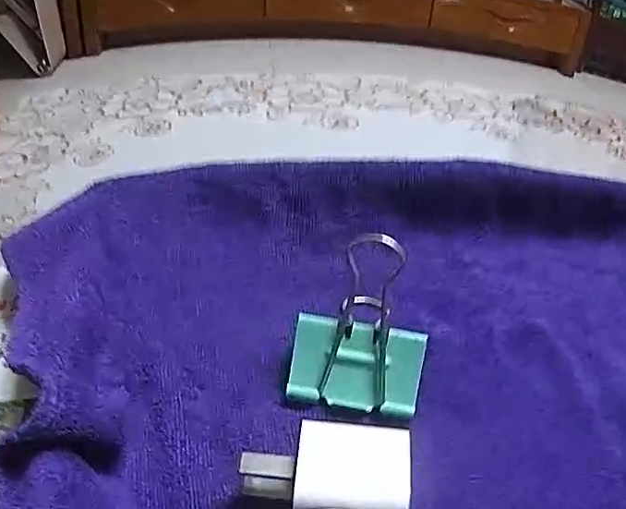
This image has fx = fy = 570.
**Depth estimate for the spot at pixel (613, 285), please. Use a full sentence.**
The spot at pixel (613, 285) lies at roughly 244 mm from the camera.

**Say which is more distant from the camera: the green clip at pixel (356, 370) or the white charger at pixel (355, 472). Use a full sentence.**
Given the green clip at pixel (356, 370) and the white charger at pixel (355, 472), the farther one from the lens is the green clip.

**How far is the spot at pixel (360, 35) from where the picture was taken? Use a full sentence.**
The z-distance from the camera to the spot at pixel (360, 35) is 1927 mm.

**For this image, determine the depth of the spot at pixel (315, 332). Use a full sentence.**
By my estimate, the spot at pixel (315, 332) is 177 mm from the camera.

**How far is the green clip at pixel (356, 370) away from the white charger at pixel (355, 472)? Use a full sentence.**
Between the green clip at pixel (356, 370) and the white charger at pixel (355, 472), the distance is 48 mm.

